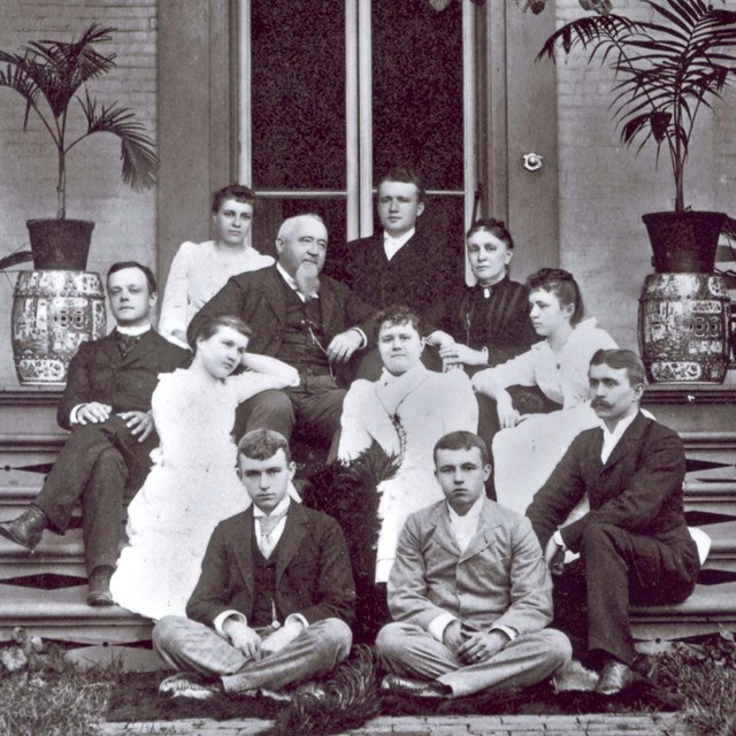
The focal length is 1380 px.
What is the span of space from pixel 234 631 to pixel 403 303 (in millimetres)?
2255

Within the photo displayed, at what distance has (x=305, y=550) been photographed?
5.23 meters

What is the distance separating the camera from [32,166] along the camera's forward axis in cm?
784

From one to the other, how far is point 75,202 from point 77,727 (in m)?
3.99

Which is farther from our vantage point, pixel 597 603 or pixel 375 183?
pixel 375 183

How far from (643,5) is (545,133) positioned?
0.93 metres

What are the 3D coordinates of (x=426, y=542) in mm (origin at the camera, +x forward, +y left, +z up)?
(5277, -222, -665)

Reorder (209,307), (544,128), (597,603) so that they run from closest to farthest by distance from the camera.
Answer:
(597,603), (209,307), (544,128)

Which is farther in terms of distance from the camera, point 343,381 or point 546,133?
point 546,133

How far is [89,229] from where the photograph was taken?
728 cm

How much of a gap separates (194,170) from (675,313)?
9.19ft

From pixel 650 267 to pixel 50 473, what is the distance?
147 inches

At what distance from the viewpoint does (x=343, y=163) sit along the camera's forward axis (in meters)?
8.12

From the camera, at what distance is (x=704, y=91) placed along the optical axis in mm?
7234

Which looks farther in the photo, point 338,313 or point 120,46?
point 120,46

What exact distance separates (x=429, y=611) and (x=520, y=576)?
1.18 ft

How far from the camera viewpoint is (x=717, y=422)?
20.7 ft

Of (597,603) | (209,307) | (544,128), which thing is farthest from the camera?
(544,128)

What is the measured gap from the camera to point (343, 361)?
647cm

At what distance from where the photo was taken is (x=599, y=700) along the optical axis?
489cm

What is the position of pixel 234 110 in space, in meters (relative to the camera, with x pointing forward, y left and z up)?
(7.96, 0.77, 1.48)

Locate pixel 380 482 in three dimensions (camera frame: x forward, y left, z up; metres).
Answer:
(5.72, -0.05, -0.47)

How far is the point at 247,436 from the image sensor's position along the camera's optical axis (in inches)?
210
